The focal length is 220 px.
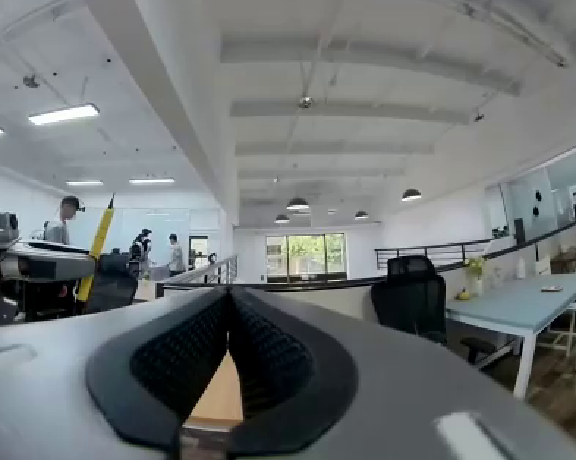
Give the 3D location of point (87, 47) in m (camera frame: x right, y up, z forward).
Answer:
(-2.494, 2.296, 1.463)

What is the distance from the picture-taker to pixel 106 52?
1.658 metres

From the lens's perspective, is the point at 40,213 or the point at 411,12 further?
the point at 40,213

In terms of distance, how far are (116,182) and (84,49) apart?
448.4cm

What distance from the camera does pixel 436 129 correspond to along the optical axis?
504.2 cm

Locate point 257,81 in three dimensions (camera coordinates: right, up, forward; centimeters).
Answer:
(-40.0, 234.9, 300.2)

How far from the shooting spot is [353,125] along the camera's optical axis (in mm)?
4667

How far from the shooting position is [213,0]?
4.783ft

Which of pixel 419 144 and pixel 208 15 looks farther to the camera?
pixel 419 144

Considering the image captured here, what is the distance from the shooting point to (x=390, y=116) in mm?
4165

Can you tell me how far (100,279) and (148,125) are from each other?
3669mm

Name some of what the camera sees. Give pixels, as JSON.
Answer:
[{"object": "knife", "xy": [98, 230]}]

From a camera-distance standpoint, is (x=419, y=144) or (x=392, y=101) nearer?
(x=392, y=101)

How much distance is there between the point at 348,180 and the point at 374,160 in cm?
122.0

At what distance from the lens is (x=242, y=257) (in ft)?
21.631

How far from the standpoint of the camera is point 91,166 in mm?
4739

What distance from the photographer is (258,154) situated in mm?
5207

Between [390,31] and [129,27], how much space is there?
10.113ft
